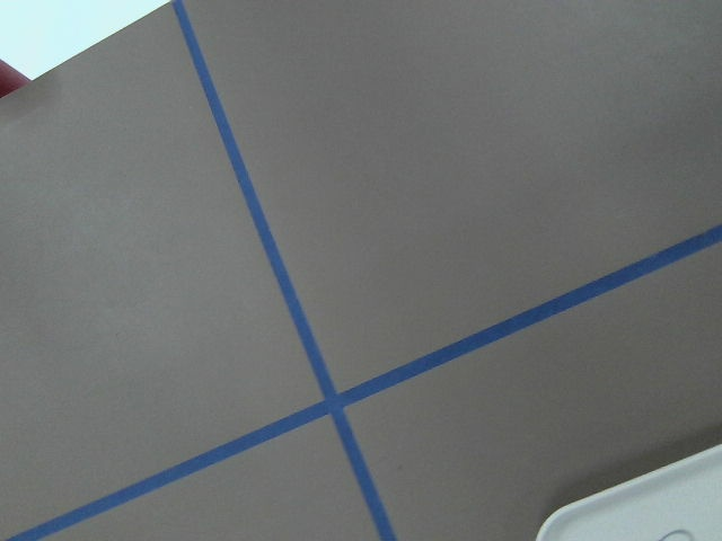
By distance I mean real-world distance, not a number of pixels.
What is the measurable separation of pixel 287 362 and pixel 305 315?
3.6 cm

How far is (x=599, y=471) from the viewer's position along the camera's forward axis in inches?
12.43

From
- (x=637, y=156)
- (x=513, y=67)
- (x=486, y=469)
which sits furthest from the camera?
(x=513, y=67)

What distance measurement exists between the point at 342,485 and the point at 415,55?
0.323 meters

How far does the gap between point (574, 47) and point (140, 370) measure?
1.328 feet

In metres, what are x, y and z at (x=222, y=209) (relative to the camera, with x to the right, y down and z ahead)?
(-0.111, -0.052, 0.420)

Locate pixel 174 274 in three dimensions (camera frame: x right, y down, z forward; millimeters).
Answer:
(-148, 1, 416)

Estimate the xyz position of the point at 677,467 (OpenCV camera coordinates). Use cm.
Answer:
(18.3, 11.2, 30.2)

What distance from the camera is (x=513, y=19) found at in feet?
1.310

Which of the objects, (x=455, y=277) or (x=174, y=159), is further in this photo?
(x=174, y=159)

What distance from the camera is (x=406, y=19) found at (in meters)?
0.421

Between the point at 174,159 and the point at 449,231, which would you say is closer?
the point at 449,231

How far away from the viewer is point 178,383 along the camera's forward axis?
39.4 cm

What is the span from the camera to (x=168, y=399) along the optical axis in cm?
39.3

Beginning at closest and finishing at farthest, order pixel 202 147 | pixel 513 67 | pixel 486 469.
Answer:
pixel 486 469 → pixel 513 67 → pixel 202 147

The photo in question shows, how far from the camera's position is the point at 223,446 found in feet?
1.227

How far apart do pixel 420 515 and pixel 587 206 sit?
231mm

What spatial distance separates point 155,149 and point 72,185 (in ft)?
0.274

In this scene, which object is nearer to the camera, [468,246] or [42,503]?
[468,246]

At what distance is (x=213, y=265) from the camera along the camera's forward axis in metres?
0.410

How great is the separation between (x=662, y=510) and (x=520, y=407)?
3.74 inches

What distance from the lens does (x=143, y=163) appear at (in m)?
0.448

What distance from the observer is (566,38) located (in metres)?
0.385
